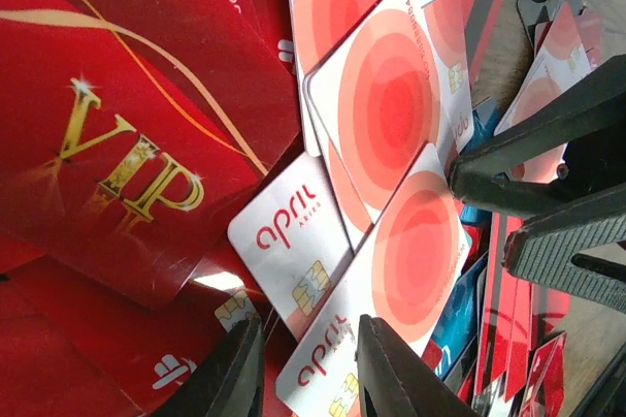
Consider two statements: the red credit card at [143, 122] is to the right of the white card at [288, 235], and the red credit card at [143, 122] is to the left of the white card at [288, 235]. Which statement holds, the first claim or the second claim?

The second claim.

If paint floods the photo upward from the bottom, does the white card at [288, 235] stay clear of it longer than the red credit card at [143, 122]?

No.

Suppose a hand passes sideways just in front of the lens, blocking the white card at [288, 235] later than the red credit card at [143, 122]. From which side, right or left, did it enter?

Left.

